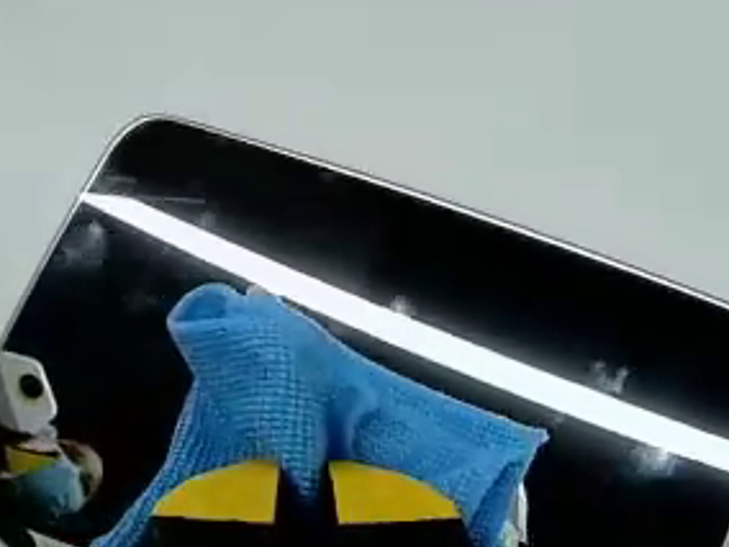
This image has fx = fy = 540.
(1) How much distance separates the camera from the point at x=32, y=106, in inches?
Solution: 7.9 inches
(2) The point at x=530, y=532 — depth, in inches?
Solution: 4.8 inches
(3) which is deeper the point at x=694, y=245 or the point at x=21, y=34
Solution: the point at x=21, y=34
